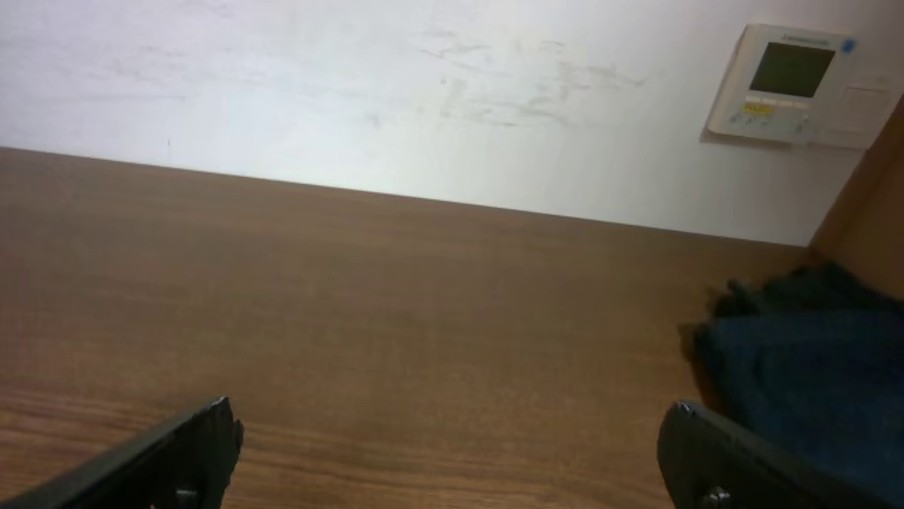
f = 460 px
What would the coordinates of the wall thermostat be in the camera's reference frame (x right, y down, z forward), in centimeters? (39.3, -19.8, 53.1)
